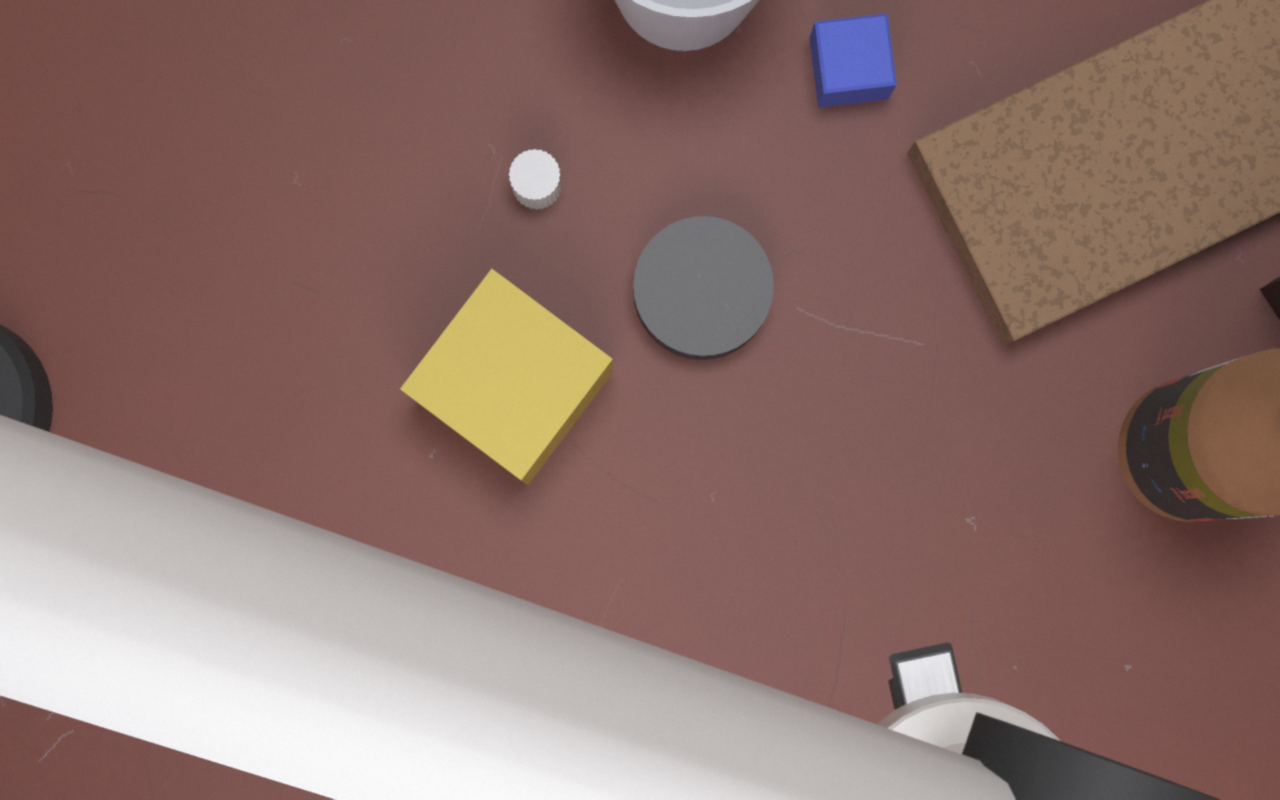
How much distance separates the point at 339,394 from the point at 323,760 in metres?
0.53

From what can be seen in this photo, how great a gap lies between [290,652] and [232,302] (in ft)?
1.81

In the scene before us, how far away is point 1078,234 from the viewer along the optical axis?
2.909 feet

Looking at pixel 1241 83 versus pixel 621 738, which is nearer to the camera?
pixel 621 738

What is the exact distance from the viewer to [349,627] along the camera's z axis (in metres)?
0.38

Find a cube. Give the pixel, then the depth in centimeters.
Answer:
(852,60), 88.9 centimeters

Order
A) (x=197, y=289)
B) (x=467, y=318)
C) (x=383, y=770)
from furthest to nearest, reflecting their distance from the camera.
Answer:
(x=197, y=289)
(x=467, y=318)
(x=383, y=770)

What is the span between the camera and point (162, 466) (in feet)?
2.97

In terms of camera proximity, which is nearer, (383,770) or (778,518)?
(383,770)

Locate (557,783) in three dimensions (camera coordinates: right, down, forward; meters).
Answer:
(-0.015, 0.070, 0.395)

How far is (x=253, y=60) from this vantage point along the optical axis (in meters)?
0.92

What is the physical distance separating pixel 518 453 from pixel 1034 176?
0.787 ft

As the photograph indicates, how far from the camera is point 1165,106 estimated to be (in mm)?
891

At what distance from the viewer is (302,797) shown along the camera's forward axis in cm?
89.6

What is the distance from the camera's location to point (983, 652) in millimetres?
902

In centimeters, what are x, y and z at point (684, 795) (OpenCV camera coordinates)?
(0.8, 7.3, 40.3)

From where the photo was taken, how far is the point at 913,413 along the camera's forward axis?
2.981ft

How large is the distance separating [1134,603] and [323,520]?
0.34 metres

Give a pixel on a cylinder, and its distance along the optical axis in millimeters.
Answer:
(702, 288), 891 millimeters
